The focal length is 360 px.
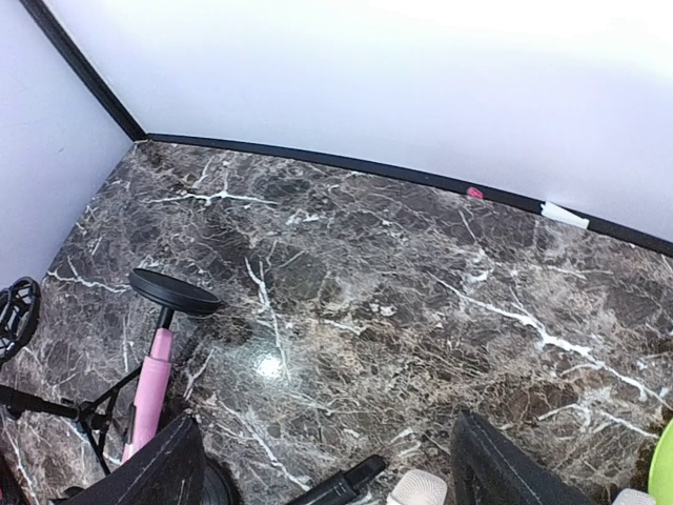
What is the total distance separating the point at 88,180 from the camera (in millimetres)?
672

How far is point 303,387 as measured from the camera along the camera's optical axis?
0.356 metres

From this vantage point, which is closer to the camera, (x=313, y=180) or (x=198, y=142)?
(x=313, y=180)

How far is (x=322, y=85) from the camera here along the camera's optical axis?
0.412 meters

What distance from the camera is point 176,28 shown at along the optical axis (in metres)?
0.409

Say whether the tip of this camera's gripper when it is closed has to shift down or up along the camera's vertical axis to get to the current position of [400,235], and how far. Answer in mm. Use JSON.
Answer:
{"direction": "up", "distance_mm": 73}

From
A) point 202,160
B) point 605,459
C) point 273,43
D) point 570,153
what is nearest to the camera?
point 605,459

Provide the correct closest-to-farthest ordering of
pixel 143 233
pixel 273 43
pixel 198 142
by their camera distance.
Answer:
pixel 273 43 < pixel 143 233 < pixel 198 142

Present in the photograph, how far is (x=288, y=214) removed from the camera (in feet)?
1.553

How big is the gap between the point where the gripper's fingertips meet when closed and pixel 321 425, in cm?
26.6

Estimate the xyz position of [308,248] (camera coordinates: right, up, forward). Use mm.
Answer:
(-22, 5, 437)

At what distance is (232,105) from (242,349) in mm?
368

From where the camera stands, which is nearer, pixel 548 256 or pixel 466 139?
pixel 548 256

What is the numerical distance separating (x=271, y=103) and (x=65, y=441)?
1.935ft

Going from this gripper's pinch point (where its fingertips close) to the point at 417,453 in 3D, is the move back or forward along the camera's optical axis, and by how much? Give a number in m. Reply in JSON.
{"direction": "forward", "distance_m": 0.200}

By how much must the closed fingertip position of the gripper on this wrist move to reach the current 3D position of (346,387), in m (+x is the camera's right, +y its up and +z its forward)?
(0.019, -0.083, 0.251)

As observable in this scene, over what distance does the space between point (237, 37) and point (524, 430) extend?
0.541 m

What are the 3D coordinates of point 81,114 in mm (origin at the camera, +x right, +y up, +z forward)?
(-526, 298, 610)

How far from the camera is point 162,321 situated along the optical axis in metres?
0.380

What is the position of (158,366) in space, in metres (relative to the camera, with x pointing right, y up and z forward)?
(-0.183, -0.123, 0.349)

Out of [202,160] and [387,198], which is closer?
[387,198]

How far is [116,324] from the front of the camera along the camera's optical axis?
1.525ft

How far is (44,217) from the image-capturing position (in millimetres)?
595

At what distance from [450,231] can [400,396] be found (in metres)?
0.191

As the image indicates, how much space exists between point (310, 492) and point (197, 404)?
17.3cm

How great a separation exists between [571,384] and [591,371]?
0.087ft

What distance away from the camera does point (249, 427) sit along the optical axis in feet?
1.140
